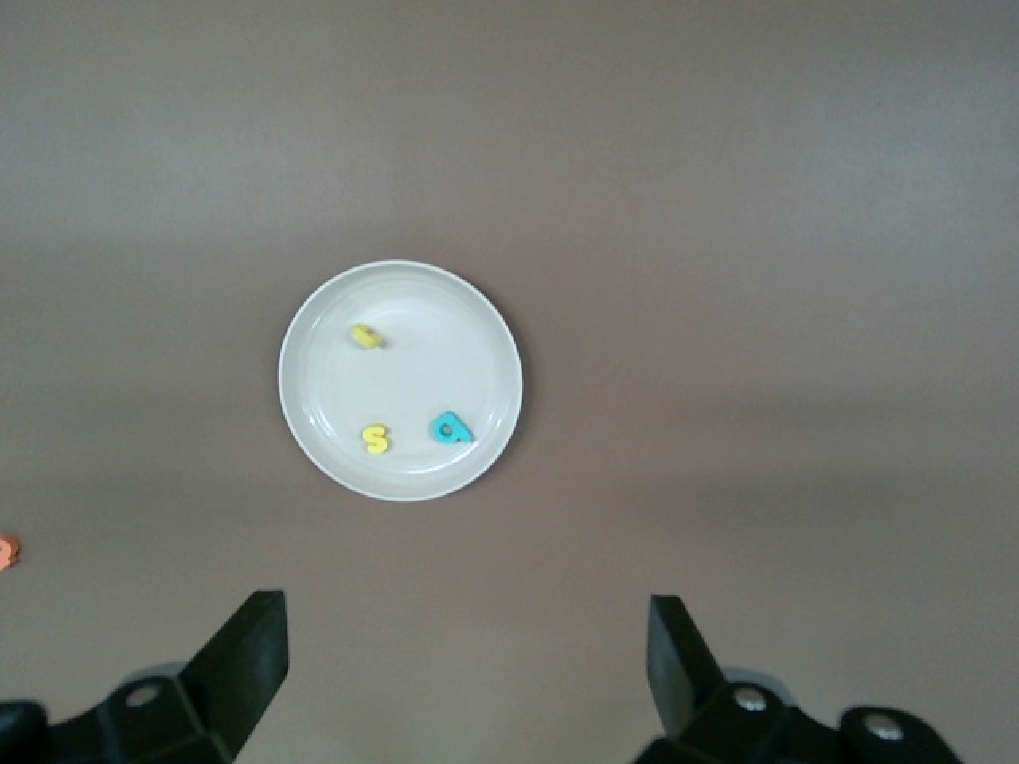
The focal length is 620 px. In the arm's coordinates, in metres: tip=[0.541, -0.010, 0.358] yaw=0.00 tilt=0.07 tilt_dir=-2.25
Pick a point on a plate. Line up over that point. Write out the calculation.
Plate: at (448, 357)
Where the gripper would land: (514, 386)
Gap right in the image ≈ -0.055 m
Gap up in the image ≈ 0.023 m
Image right, in the arm's axes = (cos(yaw), sin(yaw)) = (cos(0.00), sin(0.00)) = (1.000, 0.000)
Image up, in the arm's axes = (-sin(yaw), cos(yaw)) = (0.000, 1.000)
Move = gap right × image right + gap up × image up = -0.055 × (1.000, 0.000) + 0.023 × (0.000, 1.000) = (-0.055, 0.023) m
Goal = tip + move = (0.541, -0.010) + (-0.055, 0.023) = (0.486, 0.013) m
Distance to move = √((-0.055)² + 0.023²) = 0.060 m
Already lined up (within 0.02 m)? 0.060 ≥ 0.02, so no
